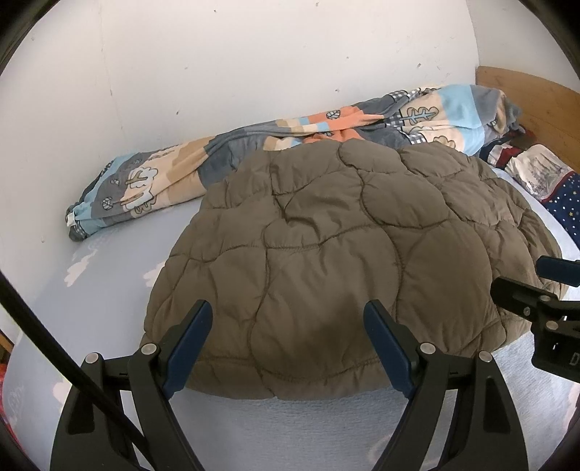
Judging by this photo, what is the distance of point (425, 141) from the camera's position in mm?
448

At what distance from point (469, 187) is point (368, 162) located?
0.425 ft

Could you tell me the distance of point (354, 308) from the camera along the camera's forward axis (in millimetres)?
130

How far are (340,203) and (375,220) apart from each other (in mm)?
36

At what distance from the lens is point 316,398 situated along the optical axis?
12.6cm

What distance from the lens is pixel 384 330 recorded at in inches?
3.29

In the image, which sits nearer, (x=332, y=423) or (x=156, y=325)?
(x=332, y=423)

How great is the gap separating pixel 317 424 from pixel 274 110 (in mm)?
1016

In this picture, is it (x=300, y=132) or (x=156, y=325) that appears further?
(x=300, y=132)

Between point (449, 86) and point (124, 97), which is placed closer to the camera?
point (449, 86)

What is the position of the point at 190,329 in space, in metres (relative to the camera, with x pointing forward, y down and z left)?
(0.083, 0.037, 0.043)

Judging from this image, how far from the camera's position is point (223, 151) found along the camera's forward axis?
0.52m

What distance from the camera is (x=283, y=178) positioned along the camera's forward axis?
24.7 cm

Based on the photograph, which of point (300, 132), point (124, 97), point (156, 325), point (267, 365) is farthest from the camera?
point (124, 97)

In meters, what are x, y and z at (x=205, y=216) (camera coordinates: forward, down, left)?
(0.272, -0.034, 0.109)

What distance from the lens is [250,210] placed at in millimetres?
230

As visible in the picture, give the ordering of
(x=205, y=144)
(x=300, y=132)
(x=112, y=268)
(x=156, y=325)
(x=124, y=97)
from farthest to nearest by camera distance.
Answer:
(x=124, y=97)
(x=205, y=144)
(x=300, y=132)
(x=112, y=268)
(x=156, y=325)

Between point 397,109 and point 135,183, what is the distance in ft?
2.74

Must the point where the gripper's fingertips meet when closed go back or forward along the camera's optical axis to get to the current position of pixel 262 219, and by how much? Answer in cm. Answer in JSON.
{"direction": "forward", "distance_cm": 8.3}

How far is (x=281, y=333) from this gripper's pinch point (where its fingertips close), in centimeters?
2.3

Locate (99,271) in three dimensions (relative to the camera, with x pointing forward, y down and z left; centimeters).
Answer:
(37.9, 7.0, 45.1)

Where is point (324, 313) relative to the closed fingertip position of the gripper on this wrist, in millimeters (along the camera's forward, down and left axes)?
(2, 9, -22)

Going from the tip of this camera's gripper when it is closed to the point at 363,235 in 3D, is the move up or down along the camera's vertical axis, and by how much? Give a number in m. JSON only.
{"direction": "up", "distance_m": 0.040}

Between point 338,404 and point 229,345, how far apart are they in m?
0.10

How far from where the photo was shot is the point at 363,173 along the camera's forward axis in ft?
0.71

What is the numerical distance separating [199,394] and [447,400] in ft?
0.71

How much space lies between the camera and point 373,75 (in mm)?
723
